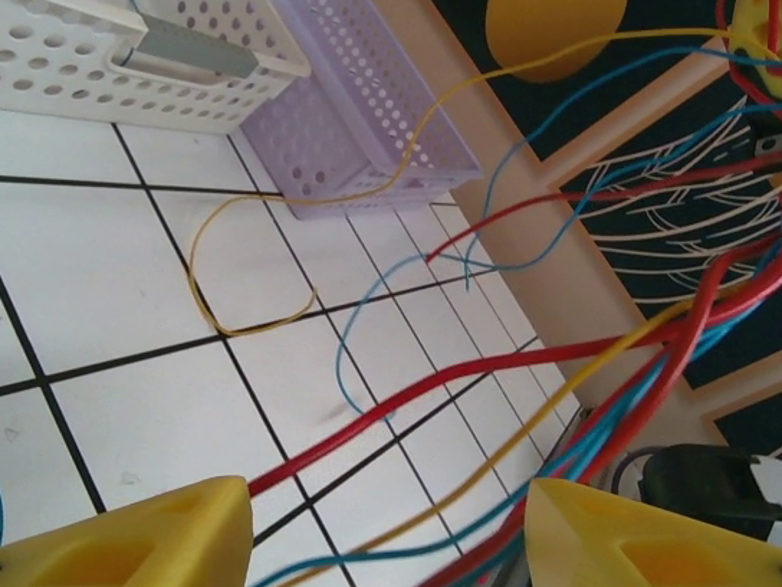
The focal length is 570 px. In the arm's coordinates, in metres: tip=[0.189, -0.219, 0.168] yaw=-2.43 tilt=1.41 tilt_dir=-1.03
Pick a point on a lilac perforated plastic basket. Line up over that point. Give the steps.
Lilac perforated plastic basket: pixel (329, 140)
Where the gripper would land: below the picture
Error right in the picture: about 0.036 m
Error up in the picture: about 0.327 m
Picture right, in the arm's axes = (cos(yaw), sin(yaw)) = (cos(-2.43), sin(-2.43)) = (-0.757, -0.653)
Picture up, in the arm's axes = (-sin(yaw), cos(yaw)) = (0.653, -0.757)
Move = error right * picture right + error up * picture up = 0.036 * (-0.757, -0.653) + 0.327 * (0.653, -0.757) = (0.186, -0.271) m
New position = tip + move = (0.189, -0.219) + (0.186, -0.271) = (0.375, -0.490) m
Length of the move = sqrt(0.186^2 + (-0.271)^2) = 0.329 m
Lined up to begin with (within 0.02 m)? 0.329 >= 0.02, so no
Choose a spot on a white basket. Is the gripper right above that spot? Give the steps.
White basket: pixel (29, 29)
Where the gripper would land: below the picture
Error right in the picture: about -0.118 m
Error up in the picture: about 0.205 m
Picture right, in the arm's axes = (cos(yaw), sin(yaw)) = (cos(-2.43), sin(-2.43)) = (-0.757, -0.653)
Picture up, in the arm's axes = (-sin(yaw), cos(yaw)) = (0.653, -0.757)
Move = error right * picture right + error up * picture up = -0.118 * (-0.757, -0.653) + 0.205 * (0.653, -0.757) = (0.223, -0.078) m
New position = tip + move = (0.189, -0.219) + (0.223, -0.078) = (0.412, -0.297) m
Length of the move = sqrt(0.223^2 + (-0.078)^2) = 0.236 m
Lined up (within 0.02 m)? 0.236 >= 0.02, so no
